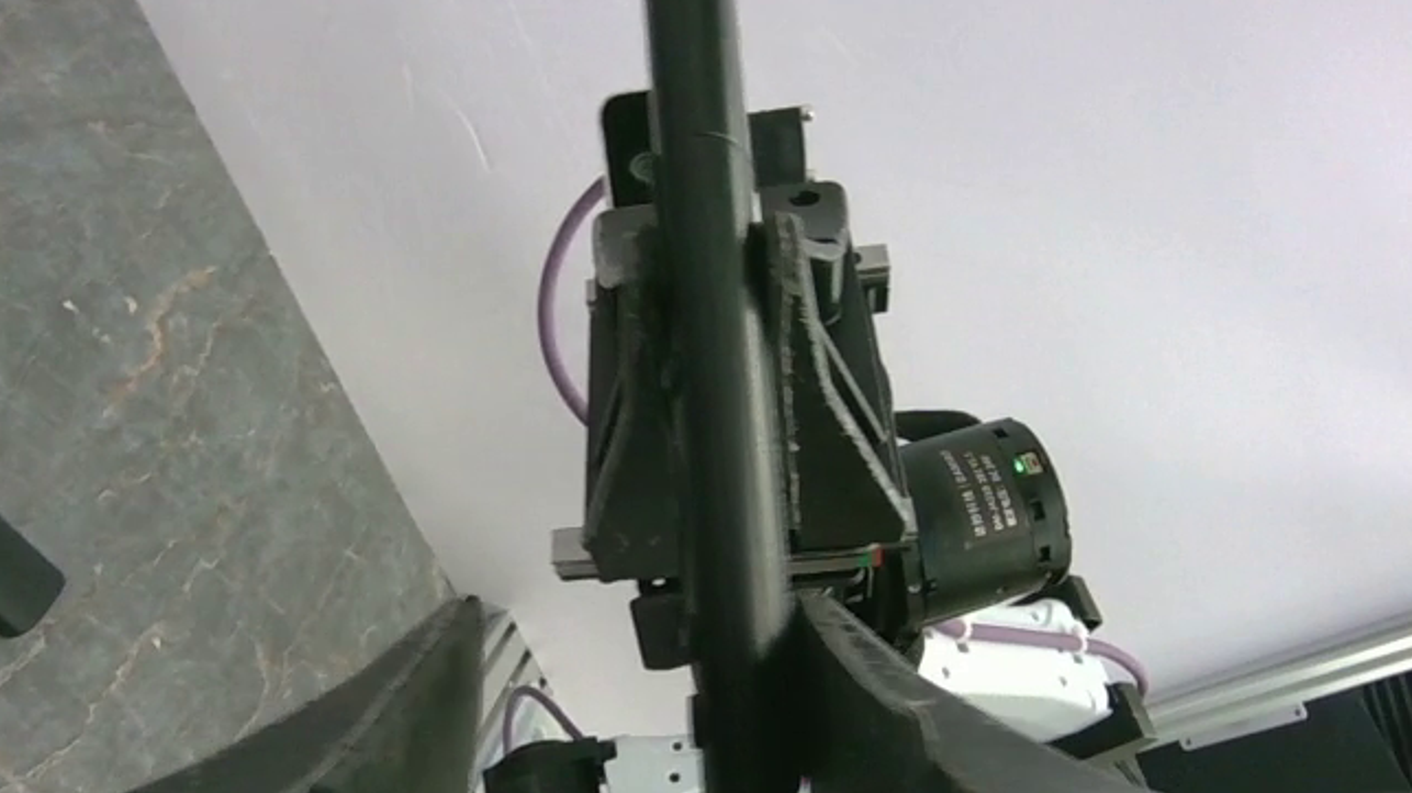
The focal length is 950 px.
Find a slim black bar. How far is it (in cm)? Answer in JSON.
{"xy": [734, 539], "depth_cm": 12.5}
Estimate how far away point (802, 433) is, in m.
0.162
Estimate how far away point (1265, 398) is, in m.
0.724
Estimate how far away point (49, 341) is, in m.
0.476
